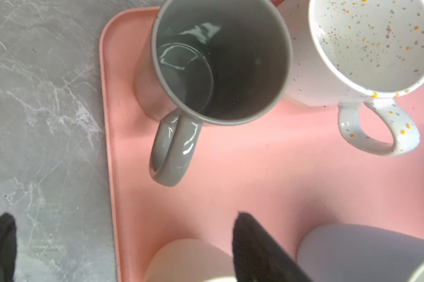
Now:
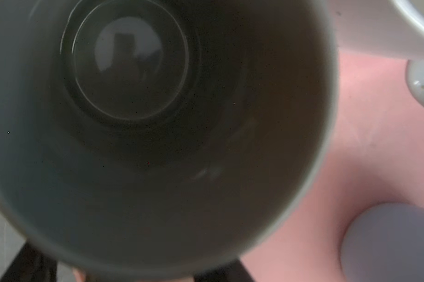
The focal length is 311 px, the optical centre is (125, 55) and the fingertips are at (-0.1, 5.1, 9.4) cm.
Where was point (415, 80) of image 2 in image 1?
[341, 122]
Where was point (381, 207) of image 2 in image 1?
[323, 227]
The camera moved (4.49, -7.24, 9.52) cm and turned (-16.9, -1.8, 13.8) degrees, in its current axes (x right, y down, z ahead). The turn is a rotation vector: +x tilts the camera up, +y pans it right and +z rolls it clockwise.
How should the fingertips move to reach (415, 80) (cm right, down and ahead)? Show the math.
In image 1: (341, 122)
Lens distortion: small
With the camera's turn undone = (341, 122) rotated by (16.9, 1.8, -13.8) degrees = (356, -26)
Parallax in y = -26 - 80 = -106 px
Pixels from centre = -26 - 55 = -81 px
Depth = (focal length * move down - pixels from centre * move ahead) / parallax = (311 * (-7.24) - (-81) * 9.52) / (-106) = (-2251.64 - (-771.12)) / (-106) = -1480.52 / (-106) = 14.0 cm
Right of the camera = (x - centre x) * depth / focal length = (415 - 125) * 14.0 / 311 = 13.1 cm
Down from the camera = (y - centre y) * depth / focal length = (80 - 55) * 14.0 / 311 = 1.1 cm
Offset = (right, down, depth) - fingertips = (13.1, 1.1, 14.0) - (-0.1, 5.1, 9.4) = (13.2, -4.0, 4.6) cm
Between the fingers? no
